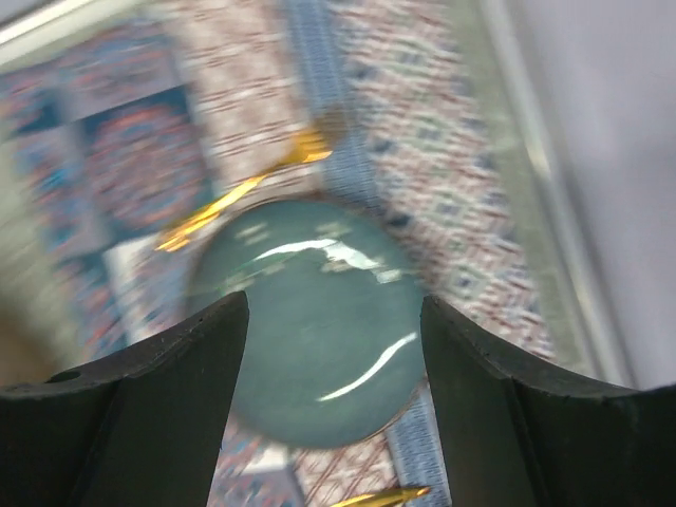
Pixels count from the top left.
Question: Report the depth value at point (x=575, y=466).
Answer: about 2.0 inches

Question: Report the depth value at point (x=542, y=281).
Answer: about 13.0 inches

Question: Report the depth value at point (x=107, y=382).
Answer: about 2.7 inches

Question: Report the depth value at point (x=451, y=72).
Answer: about 12.7 inches

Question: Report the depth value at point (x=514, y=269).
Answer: about 13.1 inches

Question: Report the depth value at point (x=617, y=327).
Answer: about 13.0 inches

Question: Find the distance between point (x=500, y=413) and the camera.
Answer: about 2.7 inches

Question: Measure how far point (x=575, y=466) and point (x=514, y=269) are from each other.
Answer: about 11.9 inches

